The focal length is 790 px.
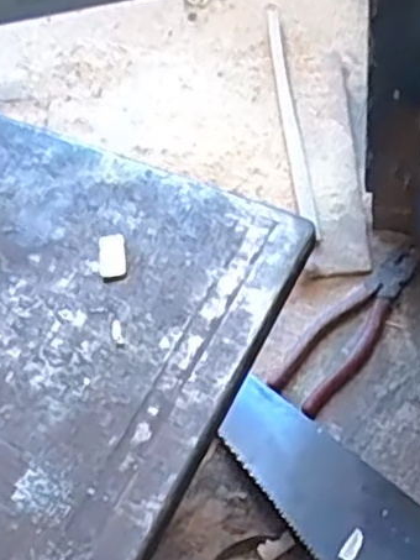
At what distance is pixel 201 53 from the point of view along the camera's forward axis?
2.861ft

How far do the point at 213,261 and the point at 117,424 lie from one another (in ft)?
0.339

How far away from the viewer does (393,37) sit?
1.793 feet

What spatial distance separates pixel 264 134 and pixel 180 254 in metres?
0.374

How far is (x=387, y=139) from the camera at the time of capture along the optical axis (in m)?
0.630

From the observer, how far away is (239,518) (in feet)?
1.998

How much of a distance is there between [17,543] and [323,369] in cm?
34.0

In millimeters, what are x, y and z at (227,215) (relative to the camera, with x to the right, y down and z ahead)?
(11, -38, 460)

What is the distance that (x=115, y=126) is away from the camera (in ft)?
2.717

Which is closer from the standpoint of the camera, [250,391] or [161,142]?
[250,391]

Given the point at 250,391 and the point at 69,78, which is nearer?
the point at 250,391

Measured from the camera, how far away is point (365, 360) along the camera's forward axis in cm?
66.3

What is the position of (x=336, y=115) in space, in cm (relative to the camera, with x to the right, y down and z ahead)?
(12.9, -16.8, 79.4)

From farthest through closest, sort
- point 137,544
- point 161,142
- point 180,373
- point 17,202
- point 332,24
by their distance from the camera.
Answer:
point 332,24
point 161,142
point 17,202
point 180,373
point 137,544

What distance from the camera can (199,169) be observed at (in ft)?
2.544

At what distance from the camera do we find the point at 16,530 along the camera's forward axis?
0.379 metres

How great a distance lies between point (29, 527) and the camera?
0.379 meters

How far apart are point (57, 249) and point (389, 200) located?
33.7 centimetres

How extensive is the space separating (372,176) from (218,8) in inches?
14.23

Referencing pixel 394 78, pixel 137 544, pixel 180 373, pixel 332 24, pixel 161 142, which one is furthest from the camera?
pixel 332 24

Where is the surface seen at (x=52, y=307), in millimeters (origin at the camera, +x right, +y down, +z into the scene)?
(-84, 14, 442)

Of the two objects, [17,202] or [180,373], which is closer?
[180,373]
